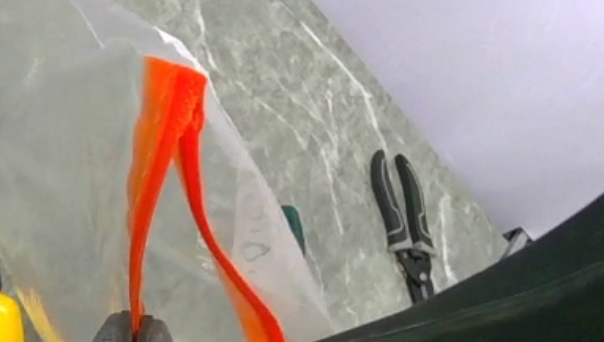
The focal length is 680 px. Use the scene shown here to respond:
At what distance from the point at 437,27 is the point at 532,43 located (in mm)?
85

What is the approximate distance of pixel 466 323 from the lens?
0.577ft

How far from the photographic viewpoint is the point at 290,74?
0.654 metres

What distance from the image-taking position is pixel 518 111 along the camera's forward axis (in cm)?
70.6

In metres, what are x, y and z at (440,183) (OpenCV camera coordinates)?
(0.134, 0.015, 0.724)

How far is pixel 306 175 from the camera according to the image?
0.604m

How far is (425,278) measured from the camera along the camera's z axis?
0.624 meters

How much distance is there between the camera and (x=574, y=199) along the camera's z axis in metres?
0.719

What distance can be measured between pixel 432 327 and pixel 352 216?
17.24 inches

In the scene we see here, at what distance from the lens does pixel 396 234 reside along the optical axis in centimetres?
63.1

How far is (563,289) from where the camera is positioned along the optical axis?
0.554 ft

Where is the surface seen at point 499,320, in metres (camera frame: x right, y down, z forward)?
(0.047, 0.037, 0.174)

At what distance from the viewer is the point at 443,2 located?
692mm

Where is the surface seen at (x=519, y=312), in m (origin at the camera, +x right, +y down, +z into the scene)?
(0.051, 0.035, 0.173)
